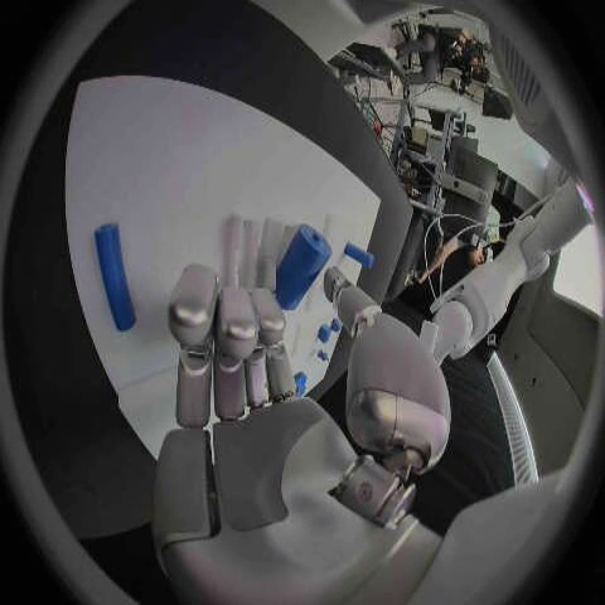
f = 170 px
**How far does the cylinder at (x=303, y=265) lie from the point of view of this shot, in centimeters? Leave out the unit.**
14.5

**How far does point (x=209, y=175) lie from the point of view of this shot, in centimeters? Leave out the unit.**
9.2

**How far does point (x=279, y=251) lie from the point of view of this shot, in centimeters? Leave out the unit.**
16.3

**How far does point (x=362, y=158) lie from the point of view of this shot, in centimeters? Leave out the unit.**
20.2

